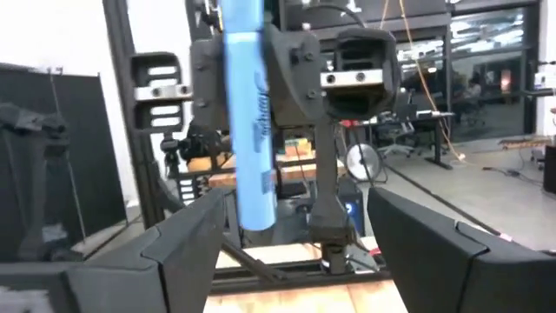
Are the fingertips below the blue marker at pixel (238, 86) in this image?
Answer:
Yes.
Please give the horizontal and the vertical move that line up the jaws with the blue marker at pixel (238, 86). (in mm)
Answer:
Getting the TCP in line with the blue marker at pixel (238, 86) takes 26 mm left and 41 mm up.
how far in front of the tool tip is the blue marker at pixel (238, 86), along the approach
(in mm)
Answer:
In the pointing direction, the distance still to close between the jaws and the blue marker at pixel (238, 86) is 22 mm.
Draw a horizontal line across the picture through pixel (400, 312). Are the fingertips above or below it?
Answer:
In the picture, the fingertips are above pixel (400, 312).
